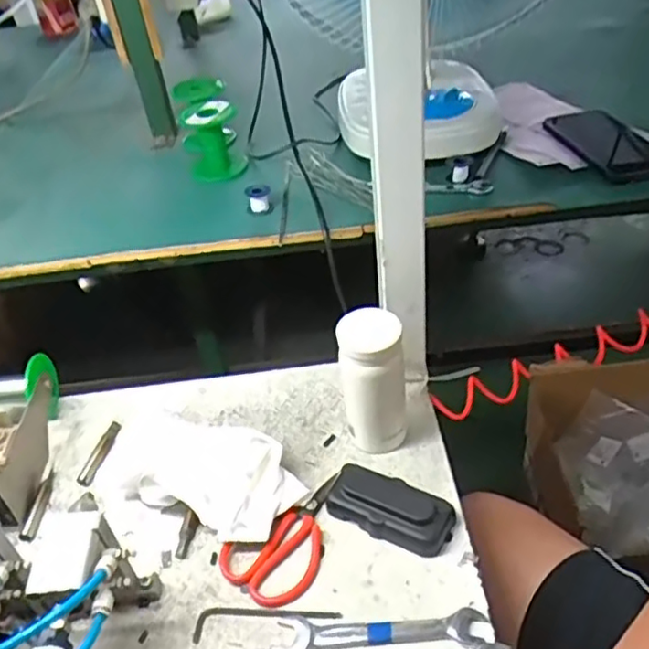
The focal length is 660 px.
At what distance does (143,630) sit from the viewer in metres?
0.515

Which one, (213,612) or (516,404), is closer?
(213,612)

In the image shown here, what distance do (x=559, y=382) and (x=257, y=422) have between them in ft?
2.130

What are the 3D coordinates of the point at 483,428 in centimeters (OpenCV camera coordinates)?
(34.2, 22.4, 141.6)

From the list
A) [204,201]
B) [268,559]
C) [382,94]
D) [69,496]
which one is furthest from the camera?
[204,201]

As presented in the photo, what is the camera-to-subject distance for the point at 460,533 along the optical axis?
1.788 ft

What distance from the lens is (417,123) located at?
498 mm

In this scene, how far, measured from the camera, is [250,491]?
577 mm

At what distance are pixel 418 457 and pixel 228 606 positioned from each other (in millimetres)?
212

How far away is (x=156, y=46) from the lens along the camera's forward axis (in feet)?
2.657

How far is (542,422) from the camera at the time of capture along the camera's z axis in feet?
3.725

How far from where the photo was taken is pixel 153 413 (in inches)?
26.43

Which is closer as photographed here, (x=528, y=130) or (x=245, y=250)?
(x=245, y=250)

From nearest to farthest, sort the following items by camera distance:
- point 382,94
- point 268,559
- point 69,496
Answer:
point 382,94
point 268,559
point 69,496

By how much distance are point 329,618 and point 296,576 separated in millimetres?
46

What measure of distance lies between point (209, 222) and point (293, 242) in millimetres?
114

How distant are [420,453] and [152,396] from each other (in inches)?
11.40

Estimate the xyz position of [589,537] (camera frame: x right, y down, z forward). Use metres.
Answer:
(0.434, 0.349, 1.078)

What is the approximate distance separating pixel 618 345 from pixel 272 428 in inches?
32.63

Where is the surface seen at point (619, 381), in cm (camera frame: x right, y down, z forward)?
(50.8, 9.8, 113.3)

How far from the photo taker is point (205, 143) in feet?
2.495

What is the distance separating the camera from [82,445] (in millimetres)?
659

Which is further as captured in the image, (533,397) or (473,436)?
(473,436)
